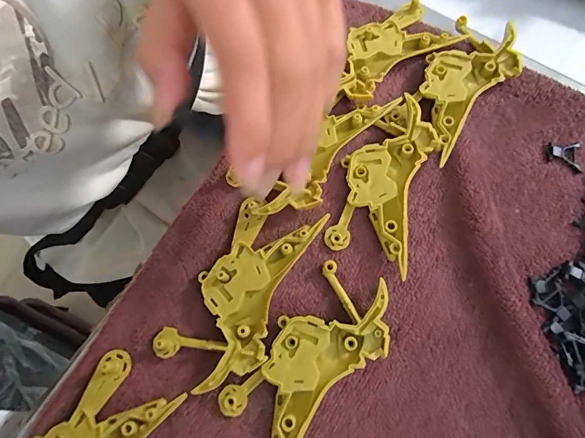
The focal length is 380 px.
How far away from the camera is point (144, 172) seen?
0.34 meters

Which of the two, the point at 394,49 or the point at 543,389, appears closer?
the point at 543,389

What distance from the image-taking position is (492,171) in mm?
222

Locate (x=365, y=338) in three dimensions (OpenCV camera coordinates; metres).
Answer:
(0.038, 0.062, 0.197)

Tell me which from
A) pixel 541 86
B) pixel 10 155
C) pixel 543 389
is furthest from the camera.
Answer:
pixel 541 86

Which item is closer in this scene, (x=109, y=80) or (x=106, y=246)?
(x=109, y=80)

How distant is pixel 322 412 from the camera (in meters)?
0.20

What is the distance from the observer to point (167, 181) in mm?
352

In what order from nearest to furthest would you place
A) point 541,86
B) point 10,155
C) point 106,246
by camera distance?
point 10,155, point 541,86, point 106,246

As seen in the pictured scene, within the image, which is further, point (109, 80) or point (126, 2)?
point (109, 80)

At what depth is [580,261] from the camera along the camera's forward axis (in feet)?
0.67

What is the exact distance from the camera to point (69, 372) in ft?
0.68

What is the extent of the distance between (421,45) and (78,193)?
0.26 metres

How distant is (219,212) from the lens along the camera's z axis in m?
0.22

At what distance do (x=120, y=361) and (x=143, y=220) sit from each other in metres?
0.18

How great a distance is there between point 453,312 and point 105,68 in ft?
0.79

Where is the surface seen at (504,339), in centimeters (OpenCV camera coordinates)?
(11.1, 6.3, 19.4)

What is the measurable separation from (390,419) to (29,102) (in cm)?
24.8

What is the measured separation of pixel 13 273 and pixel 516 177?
112.6 centimetres

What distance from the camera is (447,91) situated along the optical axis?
22.7 cm

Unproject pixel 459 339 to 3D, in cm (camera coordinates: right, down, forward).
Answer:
(8.9, 6.4, 19.9)

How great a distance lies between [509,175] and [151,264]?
217 mm

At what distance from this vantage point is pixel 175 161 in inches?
13.60
